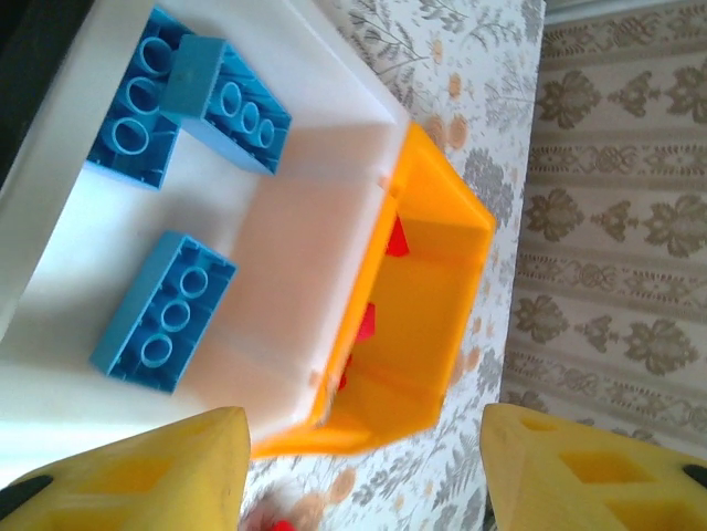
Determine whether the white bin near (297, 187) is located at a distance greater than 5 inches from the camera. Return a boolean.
True
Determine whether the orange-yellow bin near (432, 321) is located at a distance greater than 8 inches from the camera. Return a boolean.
True
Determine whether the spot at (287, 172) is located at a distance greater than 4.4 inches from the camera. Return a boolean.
True
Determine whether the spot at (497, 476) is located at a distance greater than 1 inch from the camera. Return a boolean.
True
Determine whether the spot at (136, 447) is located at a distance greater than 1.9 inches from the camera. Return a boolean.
True
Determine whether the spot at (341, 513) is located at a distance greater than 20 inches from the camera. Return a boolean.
False
